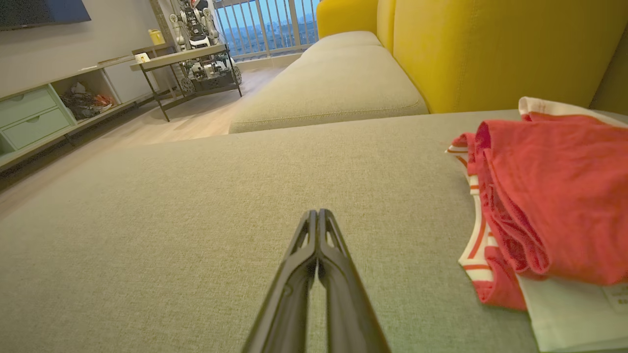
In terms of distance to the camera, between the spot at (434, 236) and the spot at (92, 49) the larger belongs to the spot at (92, 49).
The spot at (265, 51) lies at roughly 3.79m from the camera.
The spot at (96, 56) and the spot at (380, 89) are 3.01m apart.
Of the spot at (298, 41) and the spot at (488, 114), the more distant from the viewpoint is the spot at (298, 41).
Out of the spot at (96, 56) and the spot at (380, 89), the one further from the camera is the spot at (96, 56).
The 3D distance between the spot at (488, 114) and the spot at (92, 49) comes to 3.31m.
